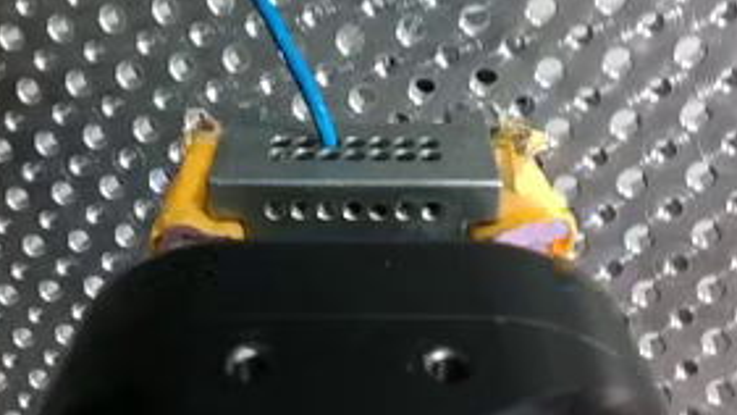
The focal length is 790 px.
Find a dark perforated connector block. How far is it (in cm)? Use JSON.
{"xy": [405, 185], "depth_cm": 11.3}
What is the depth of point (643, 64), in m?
0.236
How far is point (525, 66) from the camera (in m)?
0.243
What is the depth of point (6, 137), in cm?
29.2
